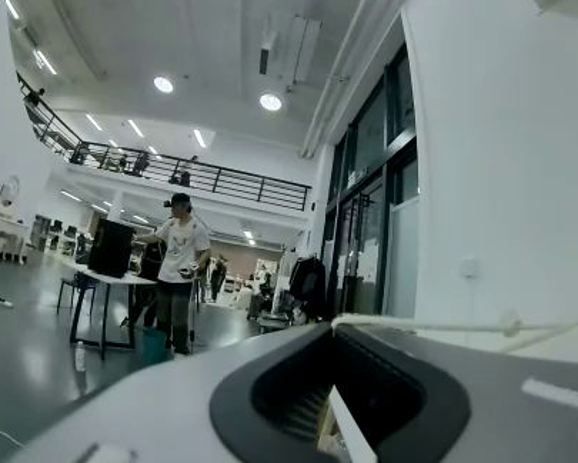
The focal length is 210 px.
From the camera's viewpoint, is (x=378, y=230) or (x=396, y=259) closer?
(x=396, y=259)

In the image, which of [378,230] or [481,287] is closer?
[481,287]

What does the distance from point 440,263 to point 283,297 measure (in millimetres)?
4643

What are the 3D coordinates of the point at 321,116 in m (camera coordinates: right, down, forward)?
(0.773, -2.985, 5.099)

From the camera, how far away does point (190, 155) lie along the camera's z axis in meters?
6.911

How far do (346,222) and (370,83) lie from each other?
283.6 centimetres

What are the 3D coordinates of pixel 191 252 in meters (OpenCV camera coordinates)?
(-1.120, 0.243, 2.464)

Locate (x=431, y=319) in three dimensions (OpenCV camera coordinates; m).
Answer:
(0.768, 0.508, 0.990)

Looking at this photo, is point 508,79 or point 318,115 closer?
point 508,79

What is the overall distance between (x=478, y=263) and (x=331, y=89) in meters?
4.821

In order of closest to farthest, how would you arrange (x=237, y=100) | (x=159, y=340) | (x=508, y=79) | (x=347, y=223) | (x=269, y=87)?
(x=508, y=79) < (x=159, y=340) < (x=347, y=223) < (x=269, y=87) < (x=237, y=100)

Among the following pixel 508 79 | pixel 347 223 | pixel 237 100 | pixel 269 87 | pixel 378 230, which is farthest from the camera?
pixel 237 100

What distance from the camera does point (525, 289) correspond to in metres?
0.516

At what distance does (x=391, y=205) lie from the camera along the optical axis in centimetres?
235.8

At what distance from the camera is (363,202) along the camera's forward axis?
3.154 meters

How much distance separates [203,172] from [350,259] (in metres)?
5.473

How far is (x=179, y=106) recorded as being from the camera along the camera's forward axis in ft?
20.135

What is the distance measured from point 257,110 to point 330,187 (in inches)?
137.23

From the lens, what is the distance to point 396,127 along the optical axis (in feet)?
8.318

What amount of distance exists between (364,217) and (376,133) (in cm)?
171.8

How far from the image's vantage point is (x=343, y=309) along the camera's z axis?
3.049 m

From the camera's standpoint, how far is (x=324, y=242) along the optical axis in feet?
16.799

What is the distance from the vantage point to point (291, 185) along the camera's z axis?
6.635 metres
